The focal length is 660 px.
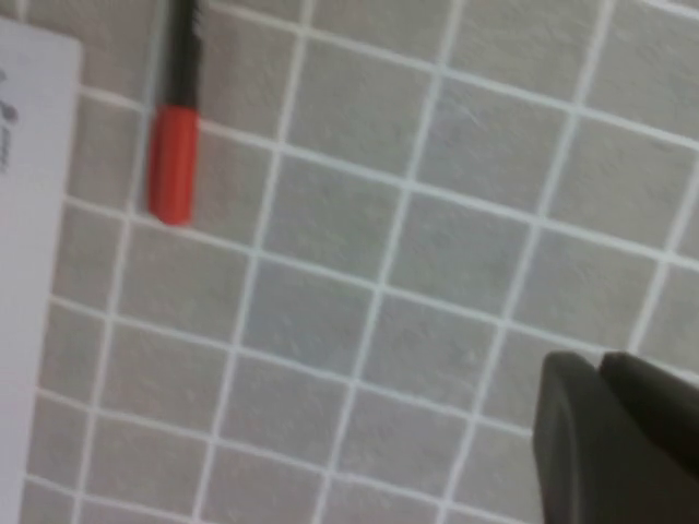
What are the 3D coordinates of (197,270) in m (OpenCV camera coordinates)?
(-0.054, 0.000, 0.250)

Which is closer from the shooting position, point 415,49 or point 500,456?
point 415,49

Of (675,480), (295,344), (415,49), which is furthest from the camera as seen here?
(295,344)

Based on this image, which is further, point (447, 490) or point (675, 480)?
point (447, 490)

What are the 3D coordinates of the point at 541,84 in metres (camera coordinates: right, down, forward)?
(0.068, -0.063, 0.226)

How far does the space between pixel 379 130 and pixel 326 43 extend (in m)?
0.034

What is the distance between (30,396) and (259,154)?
0.449ft

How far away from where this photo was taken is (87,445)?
0.272 meters

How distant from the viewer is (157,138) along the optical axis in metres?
0.235

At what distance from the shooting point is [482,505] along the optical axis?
0.879 feet

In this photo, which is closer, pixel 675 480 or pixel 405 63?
pixel 675 480

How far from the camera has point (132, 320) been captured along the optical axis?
25.7cm

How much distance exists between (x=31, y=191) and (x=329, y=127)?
0.367 feet

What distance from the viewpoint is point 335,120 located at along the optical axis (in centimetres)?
23.2

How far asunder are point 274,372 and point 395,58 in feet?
0.413

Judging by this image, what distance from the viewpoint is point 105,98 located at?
0.771 feet

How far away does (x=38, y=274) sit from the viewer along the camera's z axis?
254mm

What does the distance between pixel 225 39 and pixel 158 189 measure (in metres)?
0.057

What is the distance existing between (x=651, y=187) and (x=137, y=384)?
0.206m

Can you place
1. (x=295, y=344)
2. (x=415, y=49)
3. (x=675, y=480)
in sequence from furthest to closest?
(x=295, y=344), (x=415, y=49), (x=675, y=480)

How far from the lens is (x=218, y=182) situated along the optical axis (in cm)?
24.0

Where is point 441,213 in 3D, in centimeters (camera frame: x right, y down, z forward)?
(3.7, -2.0, 23.9)

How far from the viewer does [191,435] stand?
26.8 cm
